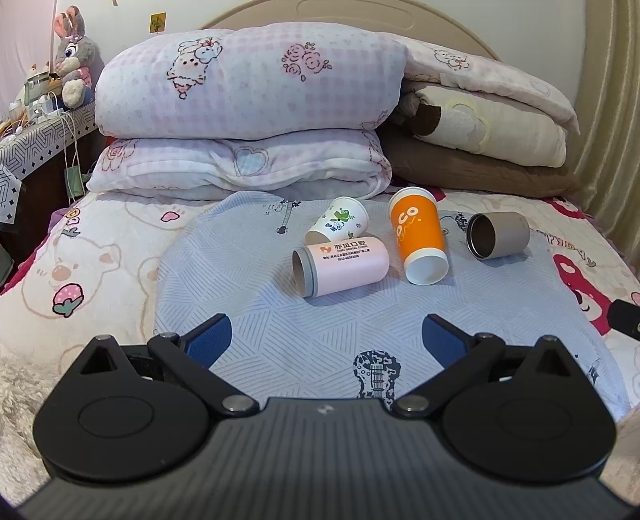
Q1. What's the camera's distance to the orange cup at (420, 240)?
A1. Approximately 0.380 m.

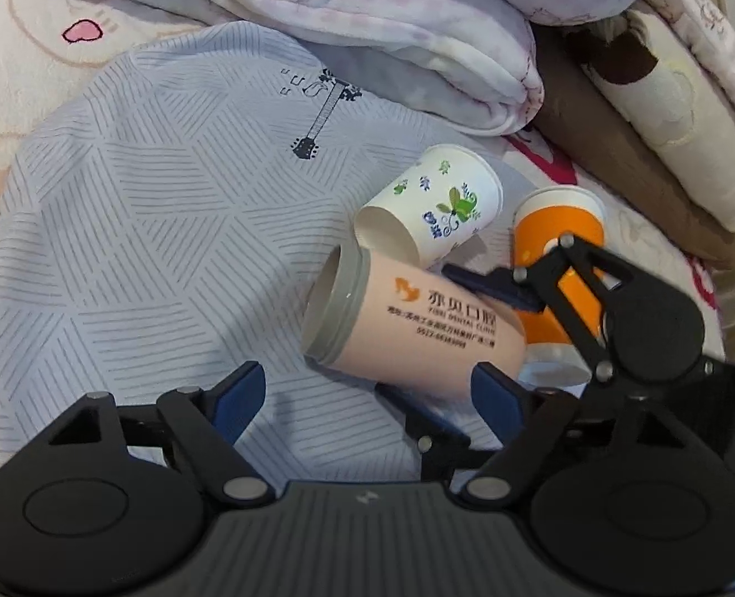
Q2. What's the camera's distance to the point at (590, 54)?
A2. Approximately 0.410 m.

